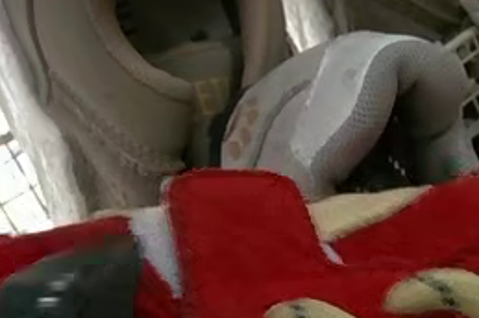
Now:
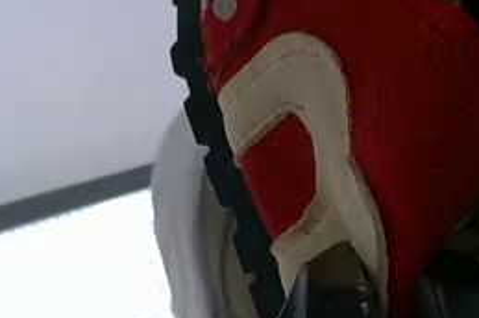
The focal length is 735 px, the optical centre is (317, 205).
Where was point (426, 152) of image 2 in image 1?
moved
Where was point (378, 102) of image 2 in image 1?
moved
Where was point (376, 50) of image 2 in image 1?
moved
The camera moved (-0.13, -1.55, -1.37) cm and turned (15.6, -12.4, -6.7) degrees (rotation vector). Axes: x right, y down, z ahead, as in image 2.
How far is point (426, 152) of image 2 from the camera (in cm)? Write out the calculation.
Match in image 1: it moved, so can't triangulate
Depth by eye ≈ 8.3 cm
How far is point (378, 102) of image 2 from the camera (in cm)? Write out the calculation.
Match in image 1: it moved, so can't triangulate
Depth by eye ≈ 8.4 cm
